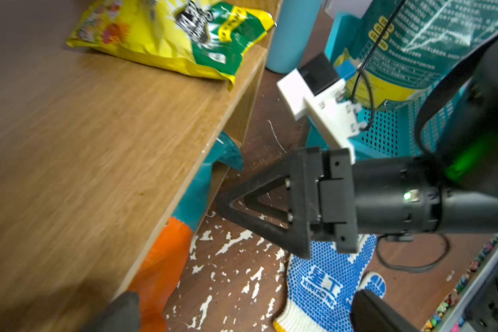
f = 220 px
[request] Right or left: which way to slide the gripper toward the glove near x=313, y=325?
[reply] I'm going with right.
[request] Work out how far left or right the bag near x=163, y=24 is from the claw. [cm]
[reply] Roughly 5.9 cm to the left.
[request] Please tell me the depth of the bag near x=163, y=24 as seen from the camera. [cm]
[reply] It's 17.0 cm away.
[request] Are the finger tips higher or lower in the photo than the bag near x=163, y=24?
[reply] In the photo, the finger tips appear lower than the bag near x=163, y=24.
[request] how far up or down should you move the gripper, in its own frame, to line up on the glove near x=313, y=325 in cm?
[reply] Roughly 19.0 cm down.
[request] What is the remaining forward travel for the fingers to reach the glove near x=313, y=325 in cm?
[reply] I'd say 10.5 cm.
